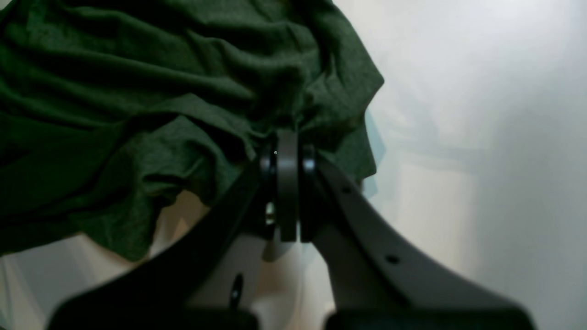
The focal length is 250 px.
What's the z-distance of the spot at pixel (33, 135) from the camera? Write numbers in words.
nineteen centimetres
What's the z-distance of the spot at pixel (219, 66) from the camera? Write numbers in words.
sixteen centimetres
What's the z-distance of the spot at pixel (546, 97) from the camera? Write numbers in words.
thirteen centimetres
What's the z-distance of the spot at pixel (23, 288) from the camera? Write numbers in words.
twenty-one centimetres
What's the z-distance of the spot at pixel (451, 17) from the camera? Write numbers in words.
fourteen centimetres
What's the z-distance of the spot at pixel (433, 192) from the camera? Write numbers in words.
fourteen centimetres
the depth at the spot at pixel (529, 67)? Write numbers in words.
thirteen centimetres
Any idea how far the spot at pixel (451, 17) is from the spot at pixel (219, 66)? Write numbers in words.
fourteen centimetres
